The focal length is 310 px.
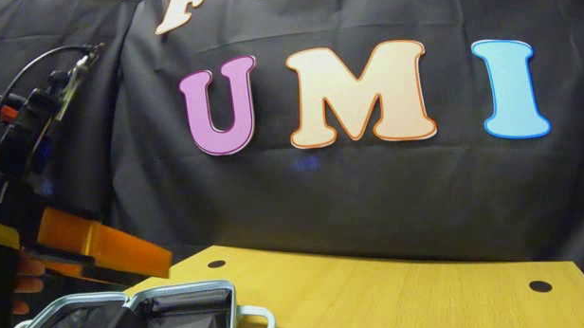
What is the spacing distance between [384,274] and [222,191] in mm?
561

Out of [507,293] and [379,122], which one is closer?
[507,293]

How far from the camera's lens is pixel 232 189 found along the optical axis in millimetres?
910

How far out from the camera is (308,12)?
2.609 feet

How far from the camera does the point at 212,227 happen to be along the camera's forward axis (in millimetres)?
972

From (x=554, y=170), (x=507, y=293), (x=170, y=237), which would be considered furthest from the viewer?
(x=170, y=237)

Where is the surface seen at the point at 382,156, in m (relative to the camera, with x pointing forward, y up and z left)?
(0.726, 0.025, -0.222)

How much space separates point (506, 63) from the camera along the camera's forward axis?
23.15 inches

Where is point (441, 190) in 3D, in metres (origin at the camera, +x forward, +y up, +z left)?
(0.669, -0.061, -0.363)

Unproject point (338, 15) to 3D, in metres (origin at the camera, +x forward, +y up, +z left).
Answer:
(0.765, 0.492, -0.108)

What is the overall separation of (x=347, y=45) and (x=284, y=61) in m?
0.178

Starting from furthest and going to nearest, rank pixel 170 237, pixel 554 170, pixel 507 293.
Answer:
pixel 170 237 > pixel 554 170 > pixel 507 293

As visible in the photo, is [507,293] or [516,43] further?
[516,43]

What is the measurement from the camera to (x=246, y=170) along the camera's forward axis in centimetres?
88.2

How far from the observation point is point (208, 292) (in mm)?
564

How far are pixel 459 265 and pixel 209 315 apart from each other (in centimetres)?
61.7

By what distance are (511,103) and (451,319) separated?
58.8cm

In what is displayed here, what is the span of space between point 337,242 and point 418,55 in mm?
616

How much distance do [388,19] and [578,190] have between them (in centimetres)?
71.9

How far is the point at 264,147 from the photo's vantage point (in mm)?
853

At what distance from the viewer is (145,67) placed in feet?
3.445

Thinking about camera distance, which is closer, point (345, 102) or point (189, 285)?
point (189, 285)

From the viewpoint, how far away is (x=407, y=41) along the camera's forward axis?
69.9 cm
